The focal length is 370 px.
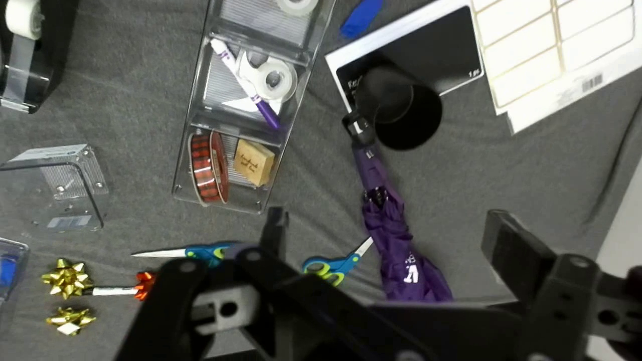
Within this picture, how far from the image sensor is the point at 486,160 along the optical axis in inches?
24.17

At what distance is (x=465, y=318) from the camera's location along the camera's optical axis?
91 millimetres

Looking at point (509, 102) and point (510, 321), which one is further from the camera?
point (509, 102)

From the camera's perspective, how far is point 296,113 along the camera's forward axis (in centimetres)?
50.2

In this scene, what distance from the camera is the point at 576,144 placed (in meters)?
0.624

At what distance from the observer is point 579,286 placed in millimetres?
97

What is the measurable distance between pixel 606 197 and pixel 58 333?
3.425 feet

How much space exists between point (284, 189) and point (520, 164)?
404 millimetres

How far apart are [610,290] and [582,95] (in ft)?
1.919

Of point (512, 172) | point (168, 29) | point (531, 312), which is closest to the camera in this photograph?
point (531, 312)

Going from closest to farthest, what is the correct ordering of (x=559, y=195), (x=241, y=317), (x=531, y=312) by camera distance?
1. (x=531, y=312)
2. (x=241, y=317)
3. (x=559, y=195)

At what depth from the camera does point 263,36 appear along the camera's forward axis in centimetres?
45.8

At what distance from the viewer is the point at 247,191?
57.4 cm

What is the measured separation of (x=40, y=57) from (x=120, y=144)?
140mm

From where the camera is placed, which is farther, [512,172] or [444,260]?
[444,260]

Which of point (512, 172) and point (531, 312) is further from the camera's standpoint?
point (512, 172)

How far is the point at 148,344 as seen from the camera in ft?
0.260

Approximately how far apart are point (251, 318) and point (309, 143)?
17.49 inches

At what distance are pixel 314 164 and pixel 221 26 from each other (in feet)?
0.755

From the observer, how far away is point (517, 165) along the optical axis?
0.630 meters

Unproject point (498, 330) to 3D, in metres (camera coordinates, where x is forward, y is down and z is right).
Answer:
(0.088, 0.035, 0.042)

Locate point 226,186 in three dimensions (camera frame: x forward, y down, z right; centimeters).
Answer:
(51.9, 0.6, -13.3)

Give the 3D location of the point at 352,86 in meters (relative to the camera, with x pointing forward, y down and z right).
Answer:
(0.499, -0.130, 0.043)
